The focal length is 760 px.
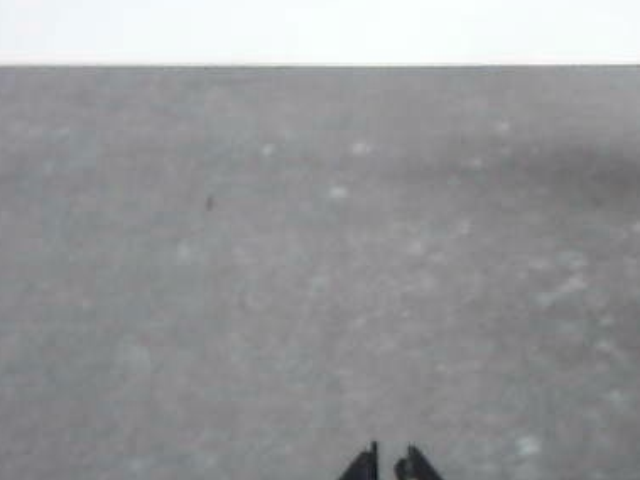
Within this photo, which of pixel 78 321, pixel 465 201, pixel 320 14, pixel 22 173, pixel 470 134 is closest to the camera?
pixel 78 321

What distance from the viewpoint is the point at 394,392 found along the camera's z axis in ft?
1.030

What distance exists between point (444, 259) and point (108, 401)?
0.187 metres

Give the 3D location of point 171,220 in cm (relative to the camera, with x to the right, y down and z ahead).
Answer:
(-8.5, -1.1, 45.4)

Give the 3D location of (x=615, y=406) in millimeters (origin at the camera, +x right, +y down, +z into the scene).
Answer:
(120, 68, 301)

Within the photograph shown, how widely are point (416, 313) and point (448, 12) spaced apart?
0.411 meters

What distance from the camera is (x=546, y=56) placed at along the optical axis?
0.710 m

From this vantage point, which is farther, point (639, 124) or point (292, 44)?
point (292, 44)

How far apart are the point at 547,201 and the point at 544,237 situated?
0.150 ft

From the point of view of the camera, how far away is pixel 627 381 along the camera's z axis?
1.034 feet

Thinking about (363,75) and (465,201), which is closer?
(465,201)

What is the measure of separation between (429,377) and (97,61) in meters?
0.512

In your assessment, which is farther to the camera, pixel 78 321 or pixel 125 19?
pixel 125 19

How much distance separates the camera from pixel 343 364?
33.1cm

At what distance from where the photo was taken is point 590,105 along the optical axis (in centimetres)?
61.5

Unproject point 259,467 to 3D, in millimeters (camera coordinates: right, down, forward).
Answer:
(-22, 83, 280)

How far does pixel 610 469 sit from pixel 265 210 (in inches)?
10.15

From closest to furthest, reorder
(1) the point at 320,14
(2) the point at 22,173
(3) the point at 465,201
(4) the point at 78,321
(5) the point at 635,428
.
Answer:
(5) the point at 635,428
(4) the point at 78,321
(3) the point at 465,201
(2) the point at 22,173
(1) the point at 320,14

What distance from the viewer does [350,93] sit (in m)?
0.647

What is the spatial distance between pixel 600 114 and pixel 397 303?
31.8 cm

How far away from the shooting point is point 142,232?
441 mm

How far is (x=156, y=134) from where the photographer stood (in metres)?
0.572

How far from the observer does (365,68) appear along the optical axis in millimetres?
711
